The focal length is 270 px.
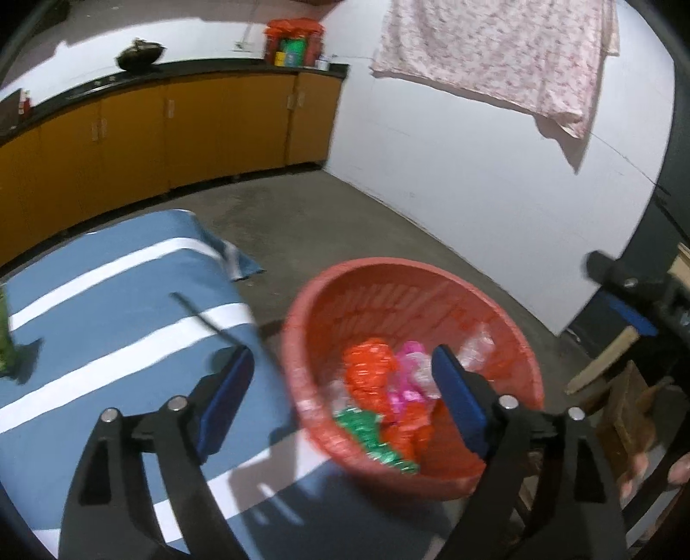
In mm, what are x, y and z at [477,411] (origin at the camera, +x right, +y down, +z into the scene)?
(42, 41, 69)

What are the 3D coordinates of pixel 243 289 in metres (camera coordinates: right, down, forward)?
(-0.367, 0.028, 0.907)

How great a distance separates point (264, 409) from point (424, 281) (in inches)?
10.04

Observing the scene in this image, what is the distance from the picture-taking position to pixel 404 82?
1.156 meters

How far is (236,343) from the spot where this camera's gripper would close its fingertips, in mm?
105

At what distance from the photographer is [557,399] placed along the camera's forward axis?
73.9 cm

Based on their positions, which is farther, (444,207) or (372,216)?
(372,216)

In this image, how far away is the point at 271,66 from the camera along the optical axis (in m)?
1.100

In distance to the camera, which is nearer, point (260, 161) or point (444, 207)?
point (444, 207)

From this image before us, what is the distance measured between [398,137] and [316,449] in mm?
1564

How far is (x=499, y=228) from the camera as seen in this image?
44.16 inches

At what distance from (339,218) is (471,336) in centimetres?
116.7

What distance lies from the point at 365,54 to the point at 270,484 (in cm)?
194.2

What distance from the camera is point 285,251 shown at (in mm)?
1107

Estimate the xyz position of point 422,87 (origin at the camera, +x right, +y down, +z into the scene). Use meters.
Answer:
(0.417, -1.044, 1.096)

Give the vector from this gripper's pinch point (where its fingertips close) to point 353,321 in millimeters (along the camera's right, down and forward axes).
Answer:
(12, 18, 217)

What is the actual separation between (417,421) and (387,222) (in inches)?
51.97

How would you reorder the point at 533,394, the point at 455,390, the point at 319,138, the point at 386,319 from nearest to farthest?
the point at 455,390 → the point at 533,394 → the point at 386,319 → the point at 319,138

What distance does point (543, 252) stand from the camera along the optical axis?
0.980m

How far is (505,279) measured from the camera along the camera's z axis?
1.184m

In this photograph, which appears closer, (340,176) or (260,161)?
(260,161)

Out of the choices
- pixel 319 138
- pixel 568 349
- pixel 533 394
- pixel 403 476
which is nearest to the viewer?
pixel 403 476

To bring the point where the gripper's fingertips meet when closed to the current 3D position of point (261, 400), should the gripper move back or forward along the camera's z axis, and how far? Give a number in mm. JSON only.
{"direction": "forward", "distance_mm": 32}

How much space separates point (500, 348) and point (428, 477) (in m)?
0.213

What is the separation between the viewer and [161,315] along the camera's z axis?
19.2 cm

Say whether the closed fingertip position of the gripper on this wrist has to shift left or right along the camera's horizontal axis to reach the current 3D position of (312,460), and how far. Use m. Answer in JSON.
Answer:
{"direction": "left", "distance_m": 0.020}

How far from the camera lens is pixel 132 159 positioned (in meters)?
0.930
